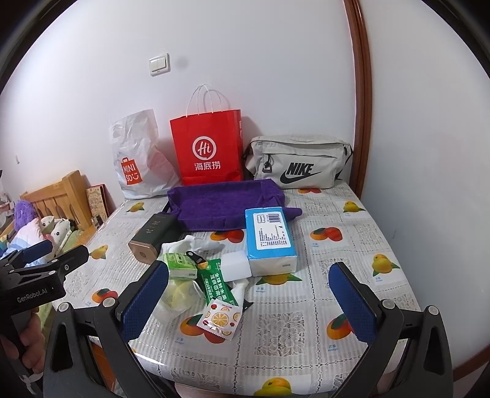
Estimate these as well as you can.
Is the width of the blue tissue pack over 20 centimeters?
no
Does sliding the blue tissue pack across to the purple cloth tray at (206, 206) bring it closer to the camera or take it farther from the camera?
farther
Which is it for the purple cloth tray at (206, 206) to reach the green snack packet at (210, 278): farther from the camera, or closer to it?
closer
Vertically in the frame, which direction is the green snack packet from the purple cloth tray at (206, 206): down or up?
down
